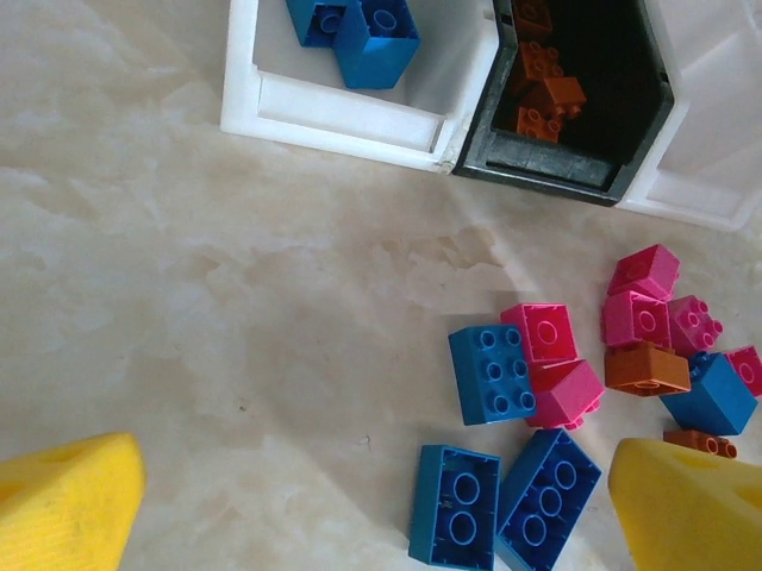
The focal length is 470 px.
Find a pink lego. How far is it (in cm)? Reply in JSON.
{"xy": [649, 273], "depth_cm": 28.4}
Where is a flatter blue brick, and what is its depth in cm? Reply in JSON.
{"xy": [545, 488], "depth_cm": 22.0}
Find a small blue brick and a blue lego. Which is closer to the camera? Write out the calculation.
Small blue brick: pixel (488, 353), depth ≈ 23.5 cm
Blue lego: pixel (458, 481), depth ≈ 21.2 cm
Comparison: 21.2 < 23.5
Closer to the camera: blue lego
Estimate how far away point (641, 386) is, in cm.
27.4
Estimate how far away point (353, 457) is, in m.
0.213
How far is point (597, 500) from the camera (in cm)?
25.5
